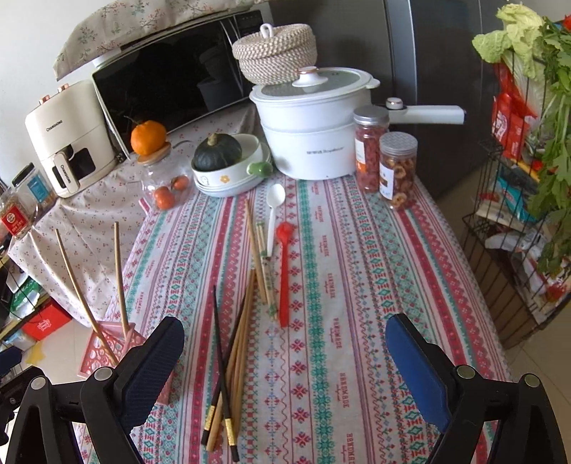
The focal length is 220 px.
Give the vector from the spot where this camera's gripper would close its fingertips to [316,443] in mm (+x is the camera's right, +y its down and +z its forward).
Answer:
(29, 173, 82)

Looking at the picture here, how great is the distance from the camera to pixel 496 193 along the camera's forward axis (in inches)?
16.29

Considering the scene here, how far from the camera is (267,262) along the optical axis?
0.396m

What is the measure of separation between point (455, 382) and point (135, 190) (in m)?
0.794

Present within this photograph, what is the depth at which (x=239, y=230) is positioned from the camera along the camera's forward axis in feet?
1.519

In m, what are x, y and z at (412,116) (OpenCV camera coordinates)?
(0.254, -0.249, 0.449)

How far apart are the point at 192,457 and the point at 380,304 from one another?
0.986ft

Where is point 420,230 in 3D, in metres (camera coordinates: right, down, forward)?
(0.211, -0.016, 0.378)

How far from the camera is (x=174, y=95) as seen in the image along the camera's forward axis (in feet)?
1.784

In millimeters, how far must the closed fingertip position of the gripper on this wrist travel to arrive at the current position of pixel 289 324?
205

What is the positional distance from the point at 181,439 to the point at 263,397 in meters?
0.120

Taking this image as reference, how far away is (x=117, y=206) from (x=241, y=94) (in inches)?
18.65

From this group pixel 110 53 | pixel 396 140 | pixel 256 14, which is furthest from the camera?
pixel 256 14

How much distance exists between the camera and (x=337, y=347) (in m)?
0.288

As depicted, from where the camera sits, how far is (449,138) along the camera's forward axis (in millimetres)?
661

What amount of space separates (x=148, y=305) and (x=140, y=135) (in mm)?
343

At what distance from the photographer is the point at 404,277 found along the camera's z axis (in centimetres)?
33.0

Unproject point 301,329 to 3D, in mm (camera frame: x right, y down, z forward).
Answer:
(19, 111, 315)

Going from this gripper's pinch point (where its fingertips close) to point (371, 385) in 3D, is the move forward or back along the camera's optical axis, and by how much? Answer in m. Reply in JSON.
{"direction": "forward", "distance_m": 0.116}

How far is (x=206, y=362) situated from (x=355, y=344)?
18.9 cm

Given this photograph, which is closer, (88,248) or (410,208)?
(410,208)

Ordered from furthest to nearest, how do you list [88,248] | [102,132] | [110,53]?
1. [88,248]
2. [102,132]
3. [110,53]

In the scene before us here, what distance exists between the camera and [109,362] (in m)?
0.252

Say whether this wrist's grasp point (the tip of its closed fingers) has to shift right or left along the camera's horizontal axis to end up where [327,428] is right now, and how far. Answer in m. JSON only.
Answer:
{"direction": "right", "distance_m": 0.041}

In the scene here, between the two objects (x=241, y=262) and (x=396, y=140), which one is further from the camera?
(x=241, y=262)

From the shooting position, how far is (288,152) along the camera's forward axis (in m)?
0.471

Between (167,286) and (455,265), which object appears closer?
(455,265)
